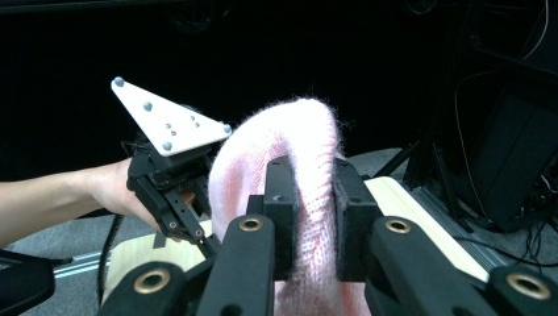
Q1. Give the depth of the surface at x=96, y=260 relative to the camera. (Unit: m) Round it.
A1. Maybe 1.23 metres.

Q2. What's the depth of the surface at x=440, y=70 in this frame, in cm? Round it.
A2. 121 centimetres from the camera.

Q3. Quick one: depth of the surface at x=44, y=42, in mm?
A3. Its depth is about 844 millimetres.

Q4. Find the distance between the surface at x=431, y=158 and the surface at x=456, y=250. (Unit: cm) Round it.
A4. Roughly 110 centimetres.

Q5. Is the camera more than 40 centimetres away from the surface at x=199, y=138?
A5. nope

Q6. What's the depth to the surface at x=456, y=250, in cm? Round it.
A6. That's 50 centimetres.

